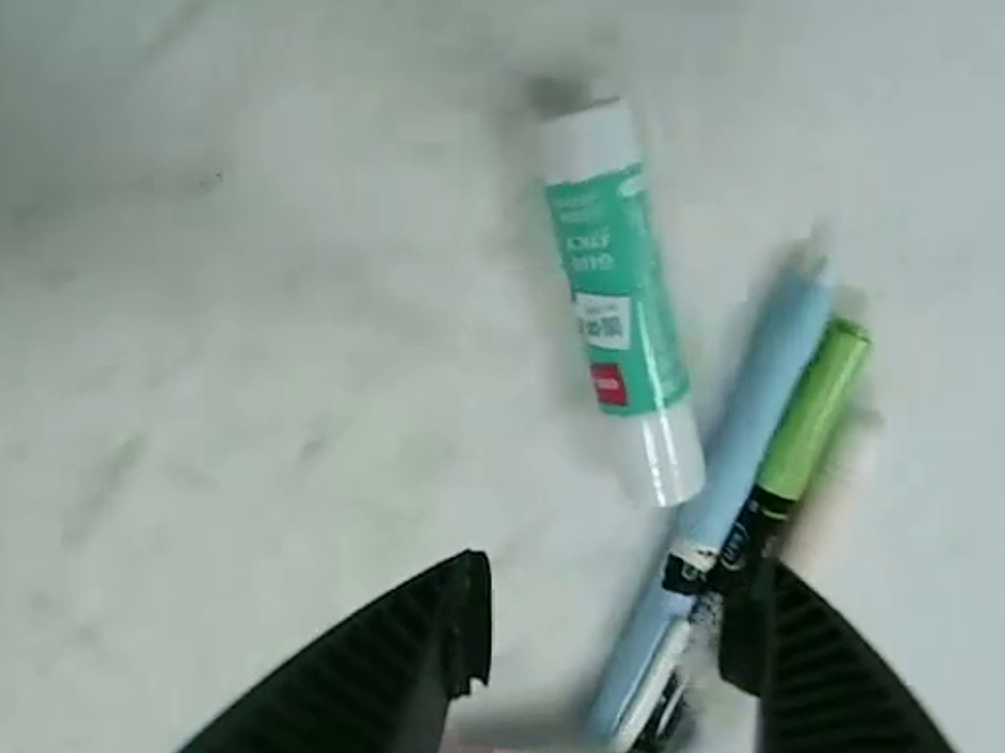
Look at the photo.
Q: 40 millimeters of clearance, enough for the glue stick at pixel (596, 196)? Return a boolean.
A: true
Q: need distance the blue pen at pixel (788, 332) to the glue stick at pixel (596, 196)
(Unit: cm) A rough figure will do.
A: Roughly 5 centimeters.
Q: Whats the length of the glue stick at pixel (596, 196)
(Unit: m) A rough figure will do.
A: It measures roughly 0.09 meters.
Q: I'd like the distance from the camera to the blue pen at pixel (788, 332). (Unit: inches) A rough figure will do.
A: Close to 8 inches.
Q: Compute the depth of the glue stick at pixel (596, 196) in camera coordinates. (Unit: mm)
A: Depth: 172 millimeters.
